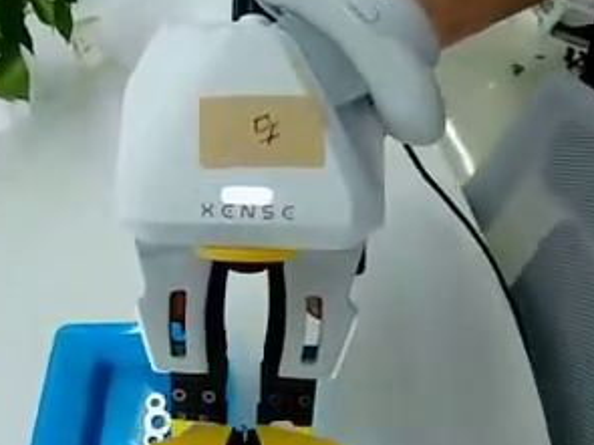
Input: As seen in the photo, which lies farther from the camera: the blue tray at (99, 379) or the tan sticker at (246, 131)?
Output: Seen from the camera, of the blue tray at (99, 379) and the tan sticker at (246, 131) the further one is the blue tray.
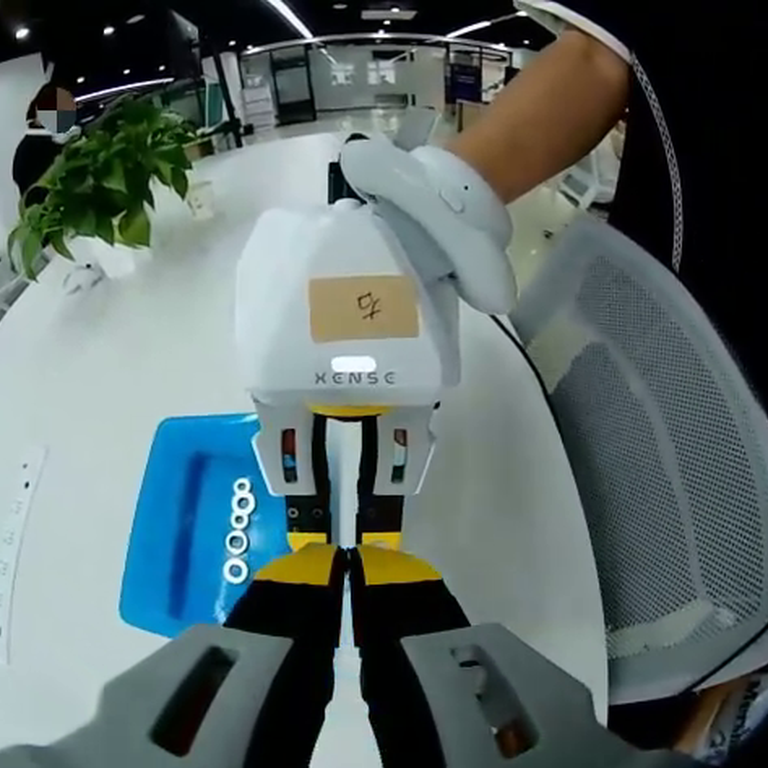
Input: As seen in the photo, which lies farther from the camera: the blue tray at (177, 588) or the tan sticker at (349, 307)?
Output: Seen from the camera, of the blue tray at (177, 588) and the tan sticker at (349, 307) the further one is the blue tray.
